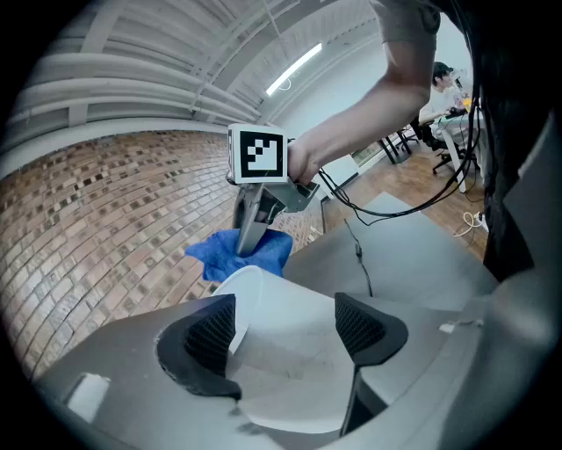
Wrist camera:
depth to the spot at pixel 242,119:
200.0 cm.
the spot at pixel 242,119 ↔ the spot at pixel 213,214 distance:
221.4 cm.
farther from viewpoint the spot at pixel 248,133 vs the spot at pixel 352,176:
The spot at pixel 352,176.
